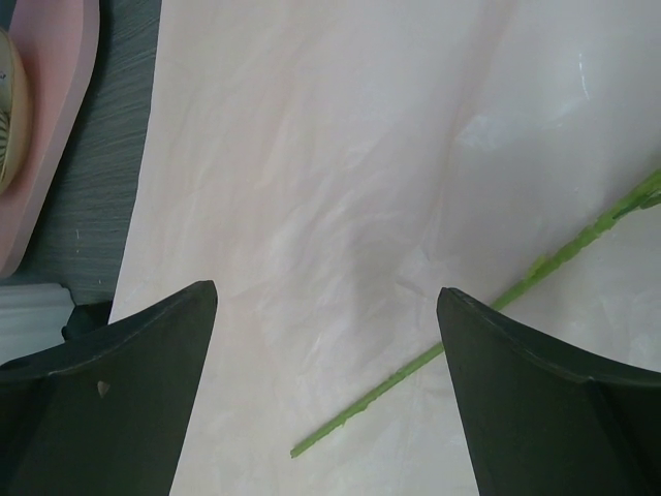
Depth-wise, of pixel 241,275 and pixel 499,121, the nearer is pixel 499,121.
Pixel 534,172 appears at a camera distance of 6.9 in.
In the real scene, pixel 633,162 and pixel 534,172 are separated by 1.4 in, point to point.
The camera's distance to pixel 190,461 comes out to 11.6 in.
From the lens, pixel 383,360 is about 8.6 in away.
